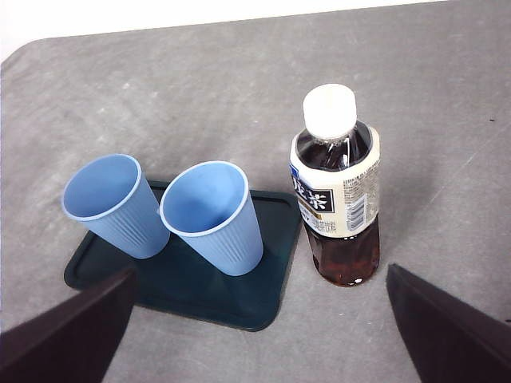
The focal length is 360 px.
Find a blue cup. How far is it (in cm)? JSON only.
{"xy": [108, 197], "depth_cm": 40.5}
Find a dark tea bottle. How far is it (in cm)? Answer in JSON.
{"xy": [336, 152], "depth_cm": 22.3}
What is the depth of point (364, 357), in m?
0.315
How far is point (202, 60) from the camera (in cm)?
65.9
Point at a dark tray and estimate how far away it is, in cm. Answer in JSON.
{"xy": [180, 283], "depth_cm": 39.2}
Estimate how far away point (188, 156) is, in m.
0.517
